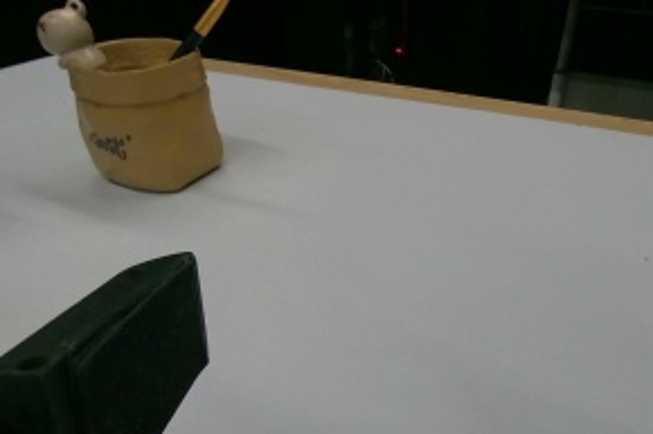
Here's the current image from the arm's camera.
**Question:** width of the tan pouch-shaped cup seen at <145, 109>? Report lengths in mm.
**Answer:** approximately 77 millimetres

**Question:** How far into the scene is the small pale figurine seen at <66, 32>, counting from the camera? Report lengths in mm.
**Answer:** approximately 267 millimetres

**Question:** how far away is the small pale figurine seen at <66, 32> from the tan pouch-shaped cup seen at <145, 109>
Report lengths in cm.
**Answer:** approximately 5.7 centimetres

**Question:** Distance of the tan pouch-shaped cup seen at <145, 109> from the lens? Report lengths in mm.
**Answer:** approximately 275 millimetres

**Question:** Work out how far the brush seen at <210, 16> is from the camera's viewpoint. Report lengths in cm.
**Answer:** approximately 28.2 centimetres

